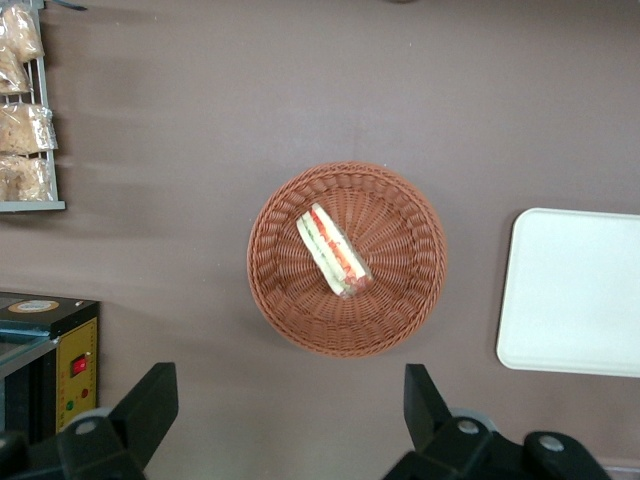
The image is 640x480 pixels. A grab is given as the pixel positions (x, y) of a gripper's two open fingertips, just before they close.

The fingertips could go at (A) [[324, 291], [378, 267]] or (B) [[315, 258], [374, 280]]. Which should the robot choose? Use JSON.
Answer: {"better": "A", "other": "slips"}

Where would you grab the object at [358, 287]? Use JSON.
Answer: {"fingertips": [[312, 269], [355, 239]]}

